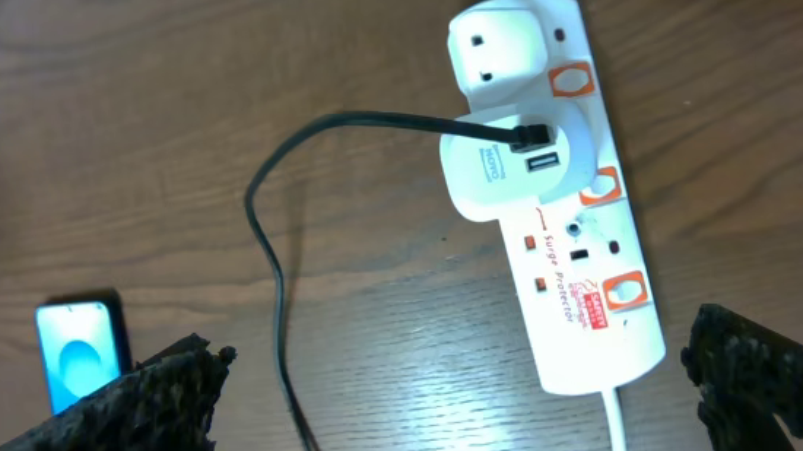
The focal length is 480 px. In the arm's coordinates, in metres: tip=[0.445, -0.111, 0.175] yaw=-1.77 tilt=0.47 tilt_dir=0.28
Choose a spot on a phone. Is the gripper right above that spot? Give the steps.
Phone: pixel (78, 320)
Going straight down, the gripper lands at: (502, 250)
Error right in the image ≈ -0.309 m
Error up in the image ≈ -0.066 m
Image right, in the arm's axes = (cos(yaw), sin(yaw)) = (cos(-1.77), sin(-1.77)) = (-0.198, -0.980)
Image up, in the arm's axes = (-sin(yaw), cos(yaw)) = (0.980, -0.198)
Move = error right · image right + error up · image up = -0.309 · (-0.198, -0.980) + (-0.066) · (0.980, -0.198) = (-0.003, 0.316) m
New position = tip + move = (0.445, -0.111) + (-0.003, 0.316) = (0.442, 0.205) m
Length of the move = √((-0.003)² + 0.316²) = 0.316 m
Lined up (within 0.02 m)? 0.316 ≥ 0.02, so no
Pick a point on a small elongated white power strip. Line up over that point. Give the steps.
Small elongated white power strip: pixel (548, 190)
Going straight down, the gripper lands at: (502, 250)
Error right in the image ≈ 0.023 m
Error up in the image ≈ 0.033 m
Image right, in the arm's axes = (cos(yaw), sin(yaw)) = (cos(-1.77), sin(-1.77)) = (-0.198, -0.980)
Image up, in the arm's axes = (-sin(yaw), cos(yaw)) = (0.980, -0.198)
Move = error right · image right + error up · image up = 0.023 · (-0.198, -0.980) + 0.033 · (0.980, -0.198) = (0.028, -0.029) m
New position = tip + move = (0.445, -0.111) + (0.028, -0.029) = (0.473, -0.140) m
Length of the move = √(0.028² + (-0.029)²) = 0.040 m
Lined up before moving (within 0.02 m)? 0.040 ≥ 0.02, so no
